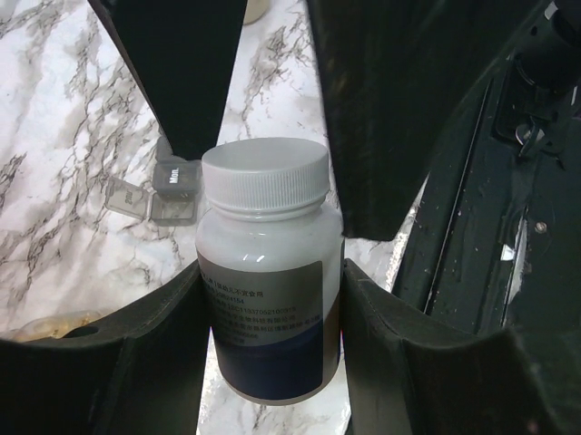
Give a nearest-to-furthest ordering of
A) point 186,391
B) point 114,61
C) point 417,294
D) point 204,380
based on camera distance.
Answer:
point 186,391, point 204,380, point 417,294, point 114,61

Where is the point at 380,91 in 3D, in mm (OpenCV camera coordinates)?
(13, -20, 54)

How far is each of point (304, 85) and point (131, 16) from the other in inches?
12.25

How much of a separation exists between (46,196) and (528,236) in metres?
0.46

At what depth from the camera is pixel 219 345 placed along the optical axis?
125 millimetres

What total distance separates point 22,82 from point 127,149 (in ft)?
0.49

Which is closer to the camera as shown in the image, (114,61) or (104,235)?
(104,235)

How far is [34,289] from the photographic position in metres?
0.30

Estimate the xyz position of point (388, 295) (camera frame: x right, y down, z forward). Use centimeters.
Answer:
(2.7, 2.1, 10.1)

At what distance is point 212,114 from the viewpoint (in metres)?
0.12

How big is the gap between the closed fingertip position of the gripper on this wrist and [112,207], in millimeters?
194

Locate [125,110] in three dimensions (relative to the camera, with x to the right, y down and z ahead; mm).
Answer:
(-174, -117, 368)

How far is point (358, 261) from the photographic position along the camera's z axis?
0.32 m

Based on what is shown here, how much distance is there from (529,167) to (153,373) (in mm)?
396

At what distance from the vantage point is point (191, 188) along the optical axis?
1.038 ft

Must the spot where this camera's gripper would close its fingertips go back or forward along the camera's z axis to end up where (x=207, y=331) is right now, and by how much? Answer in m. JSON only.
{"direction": "back", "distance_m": 0.020}

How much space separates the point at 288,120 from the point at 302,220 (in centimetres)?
28.6

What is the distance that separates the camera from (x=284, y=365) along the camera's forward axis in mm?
116

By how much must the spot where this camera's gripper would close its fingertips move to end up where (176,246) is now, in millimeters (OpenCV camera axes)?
(-99, 4, 172)

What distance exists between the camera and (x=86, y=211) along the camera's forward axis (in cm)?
33.0

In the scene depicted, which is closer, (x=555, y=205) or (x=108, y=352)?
(x=108, y=352)

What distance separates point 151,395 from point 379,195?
6.7 centimetres

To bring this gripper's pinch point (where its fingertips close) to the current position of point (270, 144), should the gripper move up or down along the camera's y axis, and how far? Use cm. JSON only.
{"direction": "up", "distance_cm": 4.4}

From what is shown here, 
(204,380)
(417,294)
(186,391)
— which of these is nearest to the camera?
(186,391)

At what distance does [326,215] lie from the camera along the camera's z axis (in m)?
0.11

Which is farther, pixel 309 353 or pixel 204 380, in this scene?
pixel 204 380

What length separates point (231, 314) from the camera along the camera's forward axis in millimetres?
110
